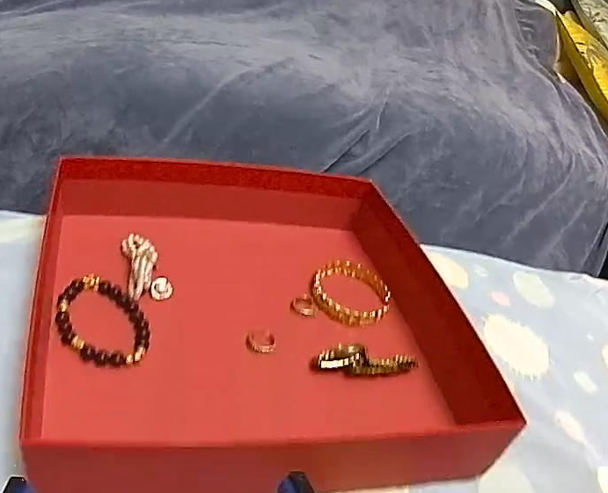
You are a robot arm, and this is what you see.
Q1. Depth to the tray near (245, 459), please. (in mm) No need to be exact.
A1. The depth is 205 mm.

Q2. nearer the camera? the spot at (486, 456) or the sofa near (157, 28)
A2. The spot at (486, 456) is closest.

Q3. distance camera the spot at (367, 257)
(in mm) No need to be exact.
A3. About 428 mm.

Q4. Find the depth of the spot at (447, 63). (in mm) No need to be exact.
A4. Maybe 1151 mm.

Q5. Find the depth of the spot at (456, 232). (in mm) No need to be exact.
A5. Roughly 976 mm.

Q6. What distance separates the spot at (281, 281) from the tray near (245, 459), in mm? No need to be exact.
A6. The distance is about 180 mm.

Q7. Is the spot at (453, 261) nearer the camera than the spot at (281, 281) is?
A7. No.

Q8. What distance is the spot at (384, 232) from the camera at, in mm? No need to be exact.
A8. The depth is 409 mm.

